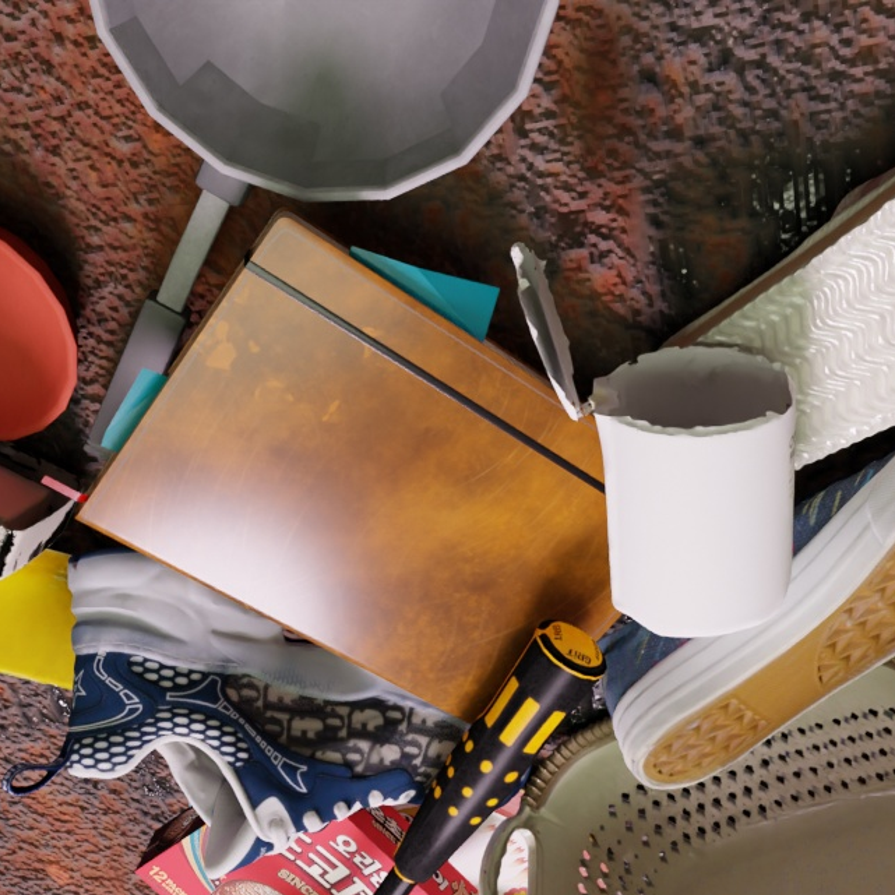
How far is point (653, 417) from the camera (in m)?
0.46
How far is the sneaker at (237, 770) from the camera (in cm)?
63.4
